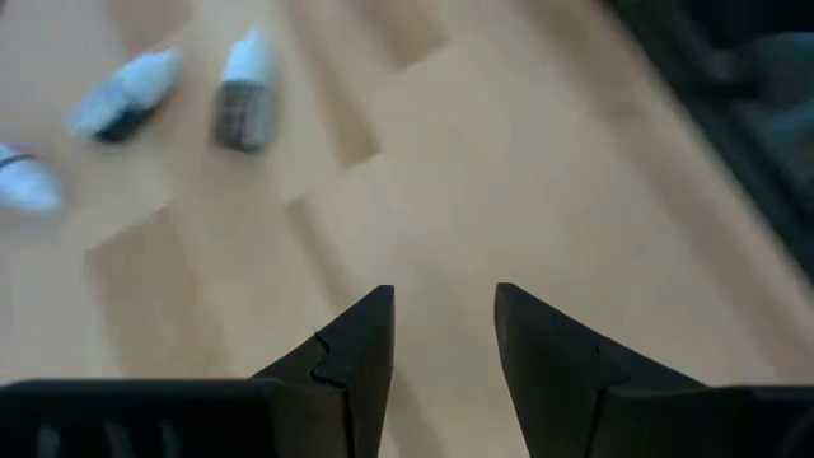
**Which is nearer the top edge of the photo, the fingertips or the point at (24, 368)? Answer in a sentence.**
The fingertips are nearer the top of the photo than the point at (24, 368).

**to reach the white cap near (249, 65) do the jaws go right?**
no

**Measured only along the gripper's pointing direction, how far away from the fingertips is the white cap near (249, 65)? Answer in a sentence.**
Only counting the approach direction, the white cap near (249, 65) is forward of the fingertip plane by 7.1 centimetres.

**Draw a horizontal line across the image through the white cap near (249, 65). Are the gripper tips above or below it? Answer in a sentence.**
In the image, the gripper tips are below the white cap near (249, 65).

